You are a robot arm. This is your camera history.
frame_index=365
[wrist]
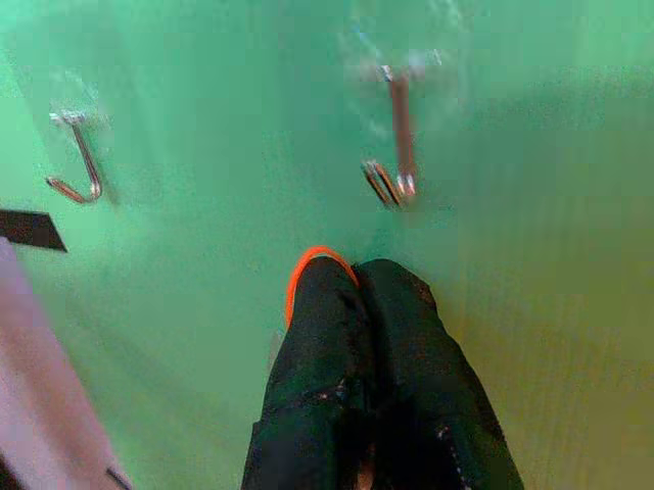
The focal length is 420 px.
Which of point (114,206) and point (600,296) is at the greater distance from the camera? Point (114,206).
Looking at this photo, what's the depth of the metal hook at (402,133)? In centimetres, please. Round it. 8 cm.
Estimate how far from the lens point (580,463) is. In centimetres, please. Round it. 10 cm.
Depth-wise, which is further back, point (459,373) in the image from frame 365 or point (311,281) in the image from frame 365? Point (311,281) in the image from frame 365.
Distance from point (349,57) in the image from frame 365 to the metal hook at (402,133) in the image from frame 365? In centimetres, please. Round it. 2 cm.
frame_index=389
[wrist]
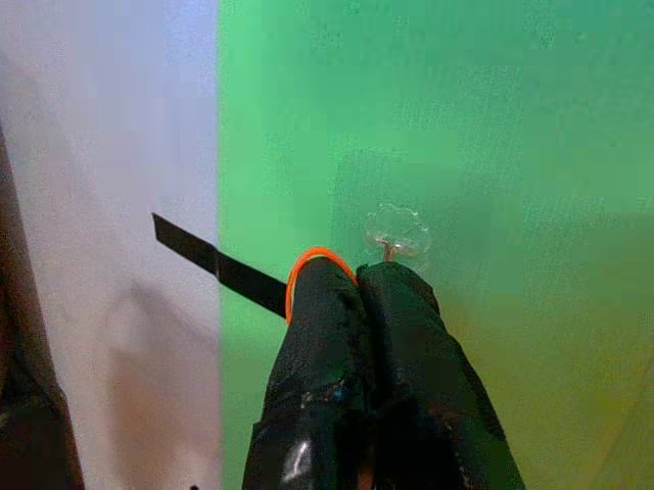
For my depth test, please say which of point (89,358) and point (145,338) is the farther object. Point (89,358).
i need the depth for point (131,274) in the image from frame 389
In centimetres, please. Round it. 27 cm.
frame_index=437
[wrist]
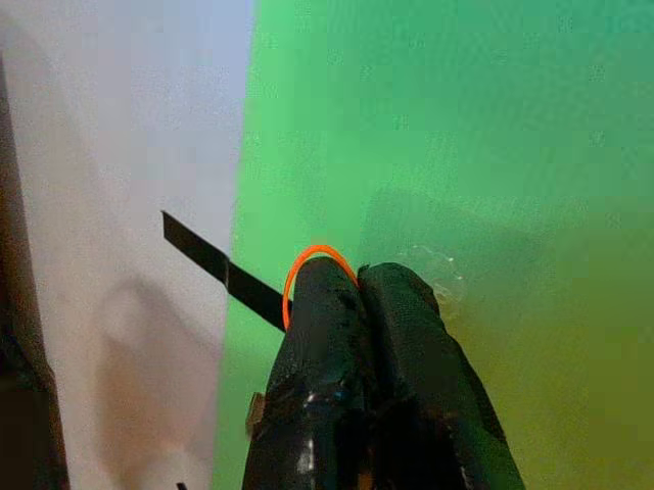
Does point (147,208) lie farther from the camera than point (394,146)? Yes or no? Yes.
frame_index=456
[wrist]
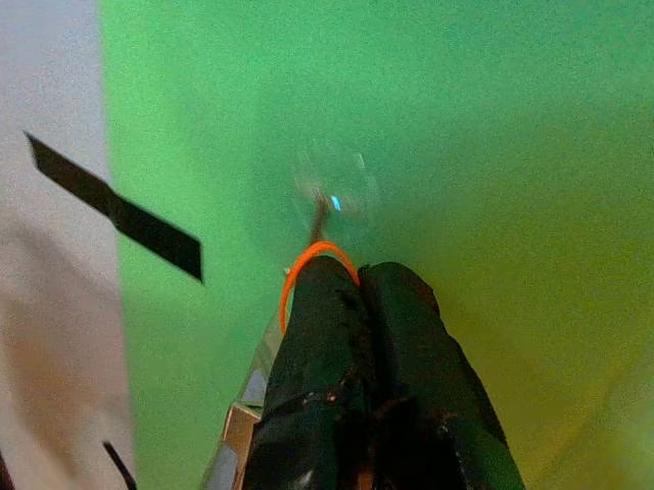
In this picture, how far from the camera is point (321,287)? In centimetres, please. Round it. 8 cm.
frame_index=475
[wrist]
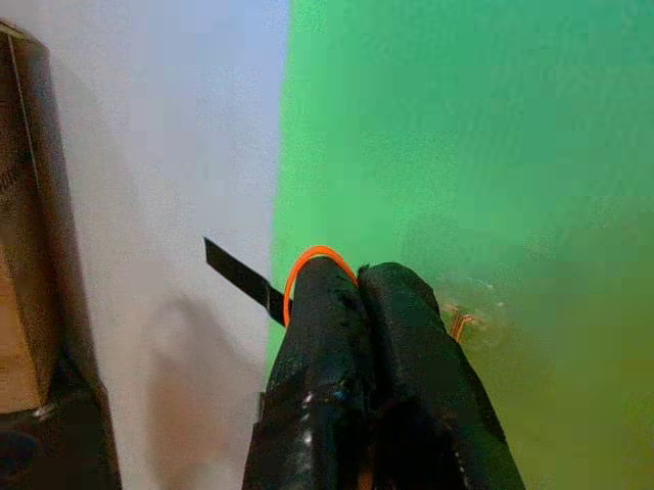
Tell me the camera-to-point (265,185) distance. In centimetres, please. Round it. 19 cm.
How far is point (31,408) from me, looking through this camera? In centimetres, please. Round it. 46 cm.
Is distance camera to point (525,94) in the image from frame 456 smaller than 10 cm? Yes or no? Yes.
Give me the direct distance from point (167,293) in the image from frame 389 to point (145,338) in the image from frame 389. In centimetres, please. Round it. 6 cm.
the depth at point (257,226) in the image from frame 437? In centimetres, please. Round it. 17 cm.
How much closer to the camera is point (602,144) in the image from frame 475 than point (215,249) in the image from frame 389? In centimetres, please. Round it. 11 cm.
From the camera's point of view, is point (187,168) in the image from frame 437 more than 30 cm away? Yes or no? No.
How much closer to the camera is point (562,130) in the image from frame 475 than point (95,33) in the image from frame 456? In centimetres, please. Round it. 3 cm.
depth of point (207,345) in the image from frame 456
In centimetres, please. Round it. 15 cm.
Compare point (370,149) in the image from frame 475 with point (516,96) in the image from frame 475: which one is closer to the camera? Point (516,96) in the image from frame 475.
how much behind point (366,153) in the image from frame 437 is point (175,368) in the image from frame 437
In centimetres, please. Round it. 13 cm.
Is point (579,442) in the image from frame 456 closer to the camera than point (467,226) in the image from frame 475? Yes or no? Yes.
